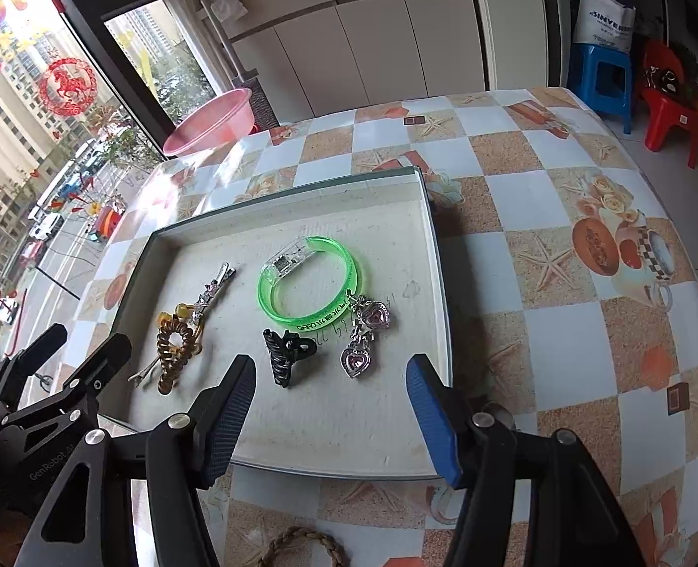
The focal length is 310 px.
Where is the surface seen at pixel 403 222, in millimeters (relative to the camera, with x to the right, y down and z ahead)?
(43, -48, 238)

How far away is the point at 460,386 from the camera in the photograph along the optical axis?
0.541ft

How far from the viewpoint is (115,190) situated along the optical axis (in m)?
0.810

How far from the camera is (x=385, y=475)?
0.120 metres

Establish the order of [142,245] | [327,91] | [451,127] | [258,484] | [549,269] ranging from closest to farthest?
1. [258,484]
2. [549,269]
3. [451,127]
4. [142,245]
5. [327,91]

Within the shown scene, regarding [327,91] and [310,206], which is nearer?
[310,206]

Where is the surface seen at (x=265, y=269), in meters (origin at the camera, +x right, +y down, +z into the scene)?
(-0.064, -0.010, 0.227)

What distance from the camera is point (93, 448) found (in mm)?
51

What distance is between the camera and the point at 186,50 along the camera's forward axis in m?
1.005

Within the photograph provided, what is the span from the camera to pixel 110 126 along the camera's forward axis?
749 millimetres

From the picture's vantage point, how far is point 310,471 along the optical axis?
0.426 ft

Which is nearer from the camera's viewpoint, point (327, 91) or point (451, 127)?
point (451, 127)

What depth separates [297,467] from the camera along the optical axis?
0.161m

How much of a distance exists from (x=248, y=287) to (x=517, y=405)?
218mm

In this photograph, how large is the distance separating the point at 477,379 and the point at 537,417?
1.81 inches

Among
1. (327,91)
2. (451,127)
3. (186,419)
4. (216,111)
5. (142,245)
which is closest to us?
(186,419)

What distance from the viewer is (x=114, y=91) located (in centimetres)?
72.4

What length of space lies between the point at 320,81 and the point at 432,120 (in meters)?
1.209

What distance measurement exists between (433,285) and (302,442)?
0.435 ft

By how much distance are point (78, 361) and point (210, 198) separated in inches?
10.94

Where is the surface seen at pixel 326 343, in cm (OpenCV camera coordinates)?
(-1.5, 4.0, 20.0)

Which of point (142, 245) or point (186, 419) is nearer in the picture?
point (186, 419)

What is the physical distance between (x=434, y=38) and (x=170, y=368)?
4.730 feet
